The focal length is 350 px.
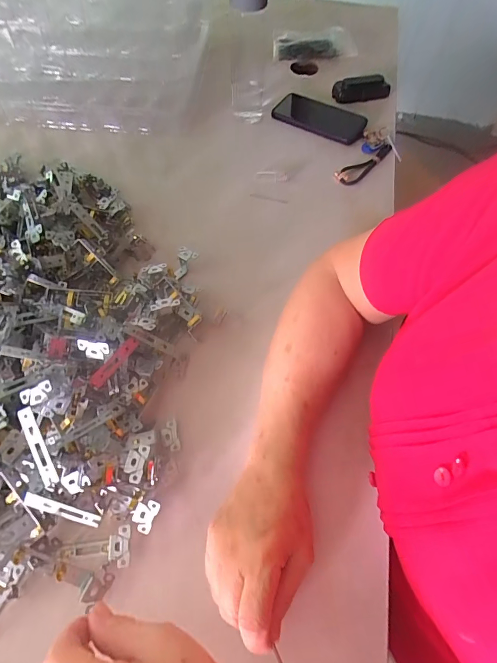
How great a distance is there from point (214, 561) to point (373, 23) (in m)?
1.029

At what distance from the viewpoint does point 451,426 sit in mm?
246

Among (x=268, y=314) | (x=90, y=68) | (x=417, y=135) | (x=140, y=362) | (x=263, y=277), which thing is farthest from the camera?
(x=417, y=135)

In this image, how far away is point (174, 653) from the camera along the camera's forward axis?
0.694 ft

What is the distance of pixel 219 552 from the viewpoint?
0.293 meters

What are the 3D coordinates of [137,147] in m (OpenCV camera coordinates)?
(-0.200, -0.332, 0.639)

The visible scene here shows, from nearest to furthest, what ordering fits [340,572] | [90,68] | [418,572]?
[418,572] < [340,572] < [90,68]

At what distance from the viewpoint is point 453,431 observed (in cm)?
24.5

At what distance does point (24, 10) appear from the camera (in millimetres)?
492

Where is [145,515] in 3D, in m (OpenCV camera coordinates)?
(-0.094, 0.168, 0.324)

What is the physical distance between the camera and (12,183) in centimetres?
42.7

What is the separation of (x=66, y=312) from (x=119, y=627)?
29.5 centimetres

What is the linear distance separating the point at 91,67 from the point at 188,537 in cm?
69.3

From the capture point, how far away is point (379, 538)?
0.347 metres

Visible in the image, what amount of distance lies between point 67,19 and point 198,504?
670 millimetres

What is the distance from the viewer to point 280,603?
0.280 meters

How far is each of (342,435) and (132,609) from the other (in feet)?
0.827

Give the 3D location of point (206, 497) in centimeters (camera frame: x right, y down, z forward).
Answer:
(-4.2, 16.8, 35.9)

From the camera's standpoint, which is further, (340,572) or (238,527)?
(340,572)

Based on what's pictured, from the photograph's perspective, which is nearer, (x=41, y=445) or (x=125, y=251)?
(x=41, y=445)

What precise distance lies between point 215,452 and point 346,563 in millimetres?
164

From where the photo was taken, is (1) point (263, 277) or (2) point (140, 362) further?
(1) point (263, 277)

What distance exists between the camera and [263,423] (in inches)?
14.03
